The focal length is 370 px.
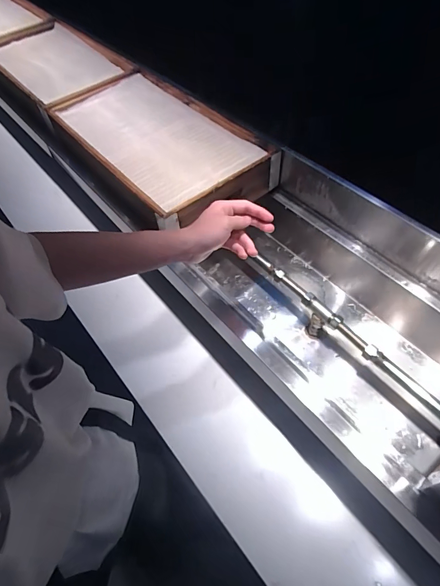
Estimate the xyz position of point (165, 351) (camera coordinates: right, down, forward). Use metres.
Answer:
(-0.116, 0.123, 0.769)

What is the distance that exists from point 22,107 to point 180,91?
1.553 ft

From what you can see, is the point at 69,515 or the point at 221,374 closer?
the point at 69,515

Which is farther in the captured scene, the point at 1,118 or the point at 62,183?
the point at 1,118

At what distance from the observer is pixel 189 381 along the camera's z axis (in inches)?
28.91

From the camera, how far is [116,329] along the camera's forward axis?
78.4 cm

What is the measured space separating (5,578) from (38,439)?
0.368 feet

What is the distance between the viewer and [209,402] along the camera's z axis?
705mm

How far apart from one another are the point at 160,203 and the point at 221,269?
0.777 ft

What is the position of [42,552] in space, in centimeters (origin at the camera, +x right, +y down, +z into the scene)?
(-17.6, 25.6, 35.3)

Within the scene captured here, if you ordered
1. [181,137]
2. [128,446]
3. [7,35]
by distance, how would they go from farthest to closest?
[7,35], [181,137], [128,446]

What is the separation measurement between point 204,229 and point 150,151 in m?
0.474

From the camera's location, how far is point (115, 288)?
32.31 inches

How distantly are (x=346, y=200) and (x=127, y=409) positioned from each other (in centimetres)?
57.9

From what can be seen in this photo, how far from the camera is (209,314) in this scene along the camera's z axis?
0.679 m

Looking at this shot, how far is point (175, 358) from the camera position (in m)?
0.759

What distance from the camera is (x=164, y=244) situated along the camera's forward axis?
19.83 inches

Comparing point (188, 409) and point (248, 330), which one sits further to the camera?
point (188, 409)

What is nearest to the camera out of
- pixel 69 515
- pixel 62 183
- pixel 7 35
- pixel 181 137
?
pixel 69 515

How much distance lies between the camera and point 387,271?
744 mm

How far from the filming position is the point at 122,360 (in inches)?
29.62

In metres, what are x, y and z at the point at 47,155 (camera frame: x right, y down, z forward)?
(-0.493, -0.394, 1.055)

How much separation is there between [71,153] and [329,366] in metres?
0.788
